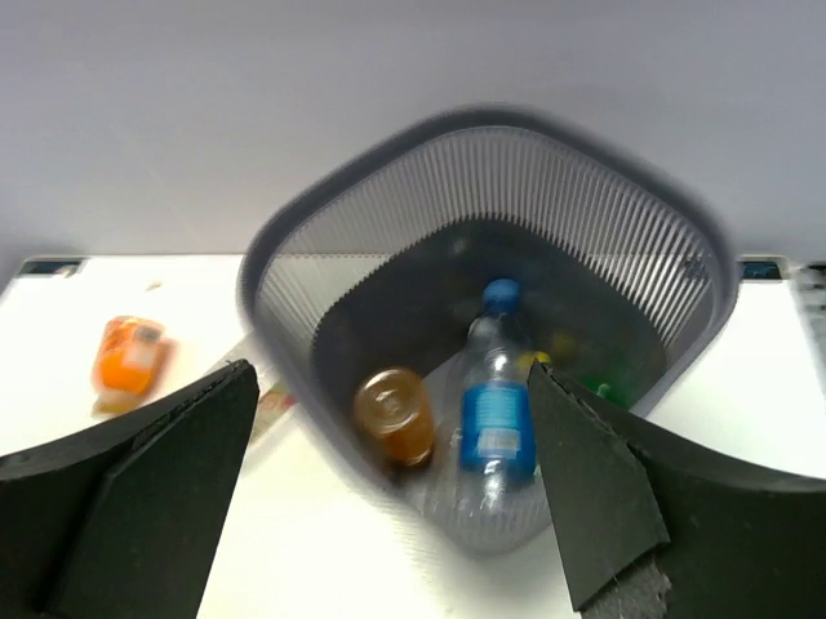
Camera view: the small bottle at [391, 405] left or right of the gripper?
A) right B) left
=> B
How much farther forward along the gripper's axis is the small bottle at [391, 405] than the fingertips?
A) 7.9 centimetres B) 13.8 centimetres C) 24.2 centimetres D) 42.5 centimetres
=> B
